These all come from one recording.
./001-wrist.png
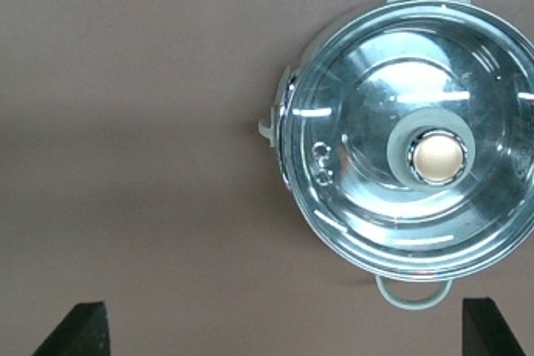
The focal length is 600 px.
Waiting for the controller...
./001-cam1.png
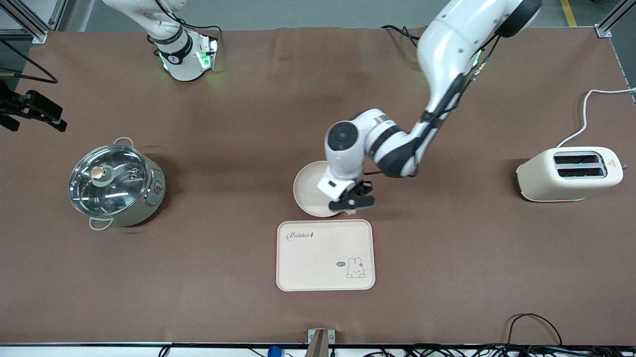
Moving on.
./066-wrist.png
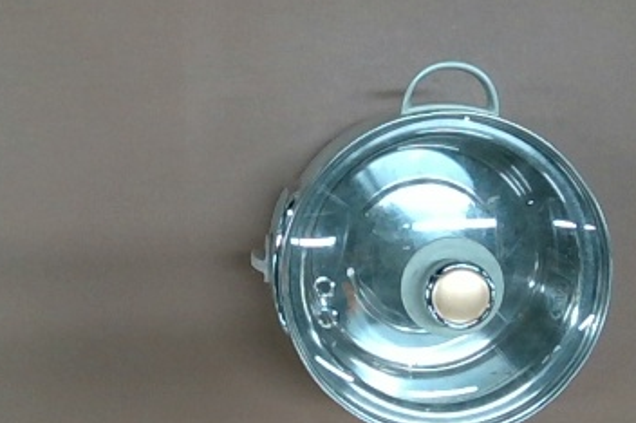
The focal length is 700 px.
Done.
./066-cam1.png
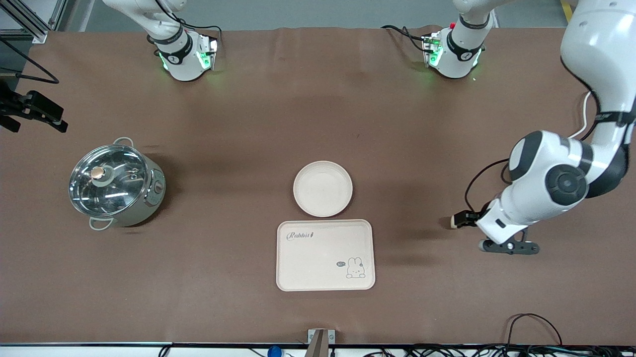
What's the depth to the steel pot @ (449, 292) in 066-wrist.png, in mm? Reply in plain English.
I'd estimate 449 mm.
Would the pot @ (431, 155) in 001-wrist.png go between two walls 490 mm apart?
yes
